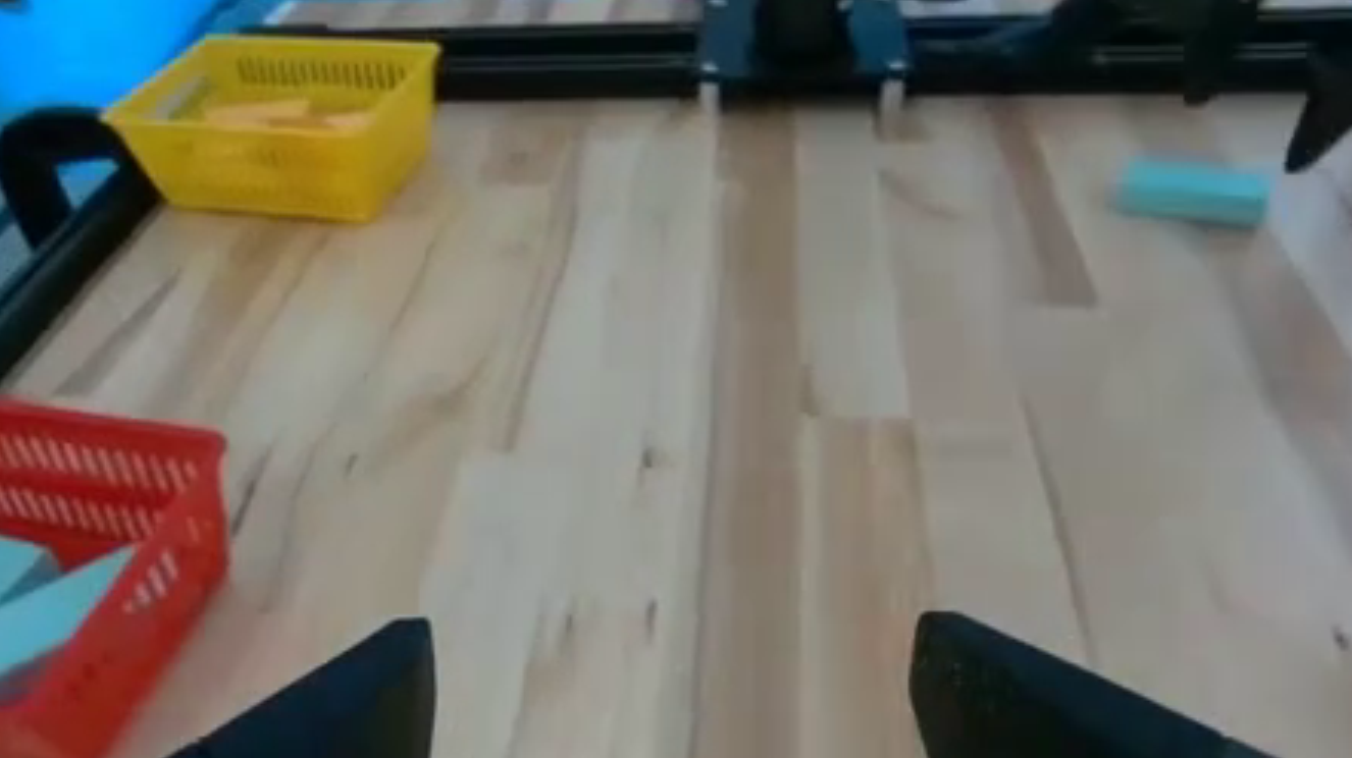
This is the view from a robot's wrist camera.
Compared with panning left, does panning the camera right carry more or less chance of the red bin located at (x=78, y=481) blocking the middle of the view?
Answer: less
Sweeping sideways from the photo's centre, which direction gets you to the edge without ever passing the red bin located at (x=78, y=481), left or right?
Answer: right
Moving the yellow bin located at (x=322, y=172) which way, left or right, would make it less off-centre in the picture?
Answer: right
